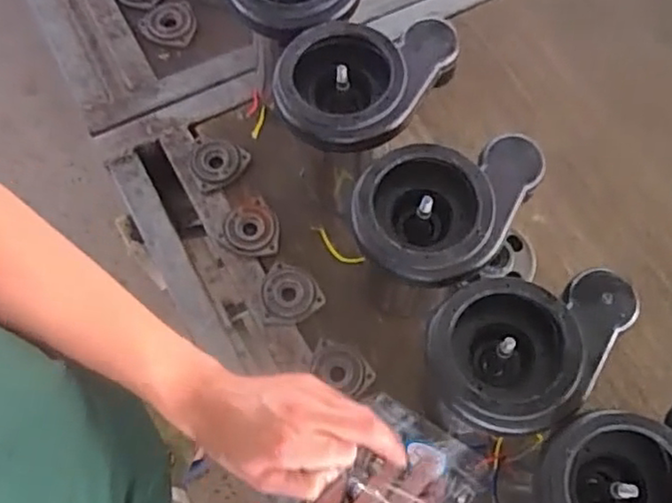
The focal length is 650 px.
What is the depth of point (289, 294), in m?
0.674
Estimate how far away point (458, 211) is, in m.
0.516
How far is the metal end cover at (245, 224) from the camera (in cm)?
72.0
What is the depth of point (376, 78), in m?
0.557
